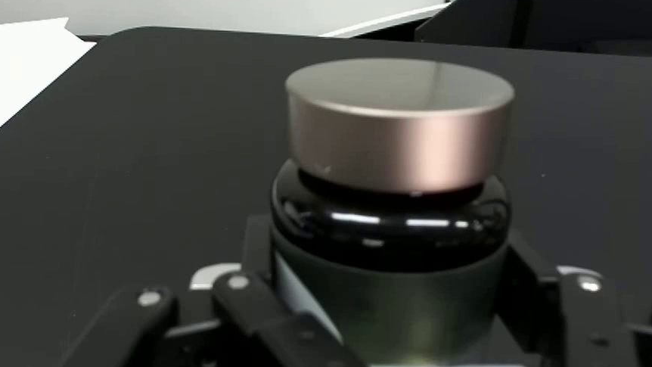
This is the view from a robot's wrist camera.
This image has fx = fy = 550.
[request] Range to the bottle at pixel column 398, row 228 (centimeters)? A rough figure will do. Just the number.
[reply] 12
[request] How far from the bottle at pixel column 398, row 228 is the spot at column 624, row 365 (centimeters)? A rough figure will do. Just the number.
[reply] 5
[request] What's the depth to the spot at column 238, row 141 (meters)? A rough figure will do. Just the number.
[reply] 0.47
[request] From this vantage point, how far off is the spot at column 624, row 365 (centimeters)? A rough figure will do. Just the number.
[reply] 9
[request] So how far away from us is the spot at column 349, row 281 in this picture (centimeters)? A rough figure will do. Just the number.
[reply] 13
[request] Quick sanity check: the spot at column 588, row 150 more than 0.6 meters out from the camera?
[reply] No
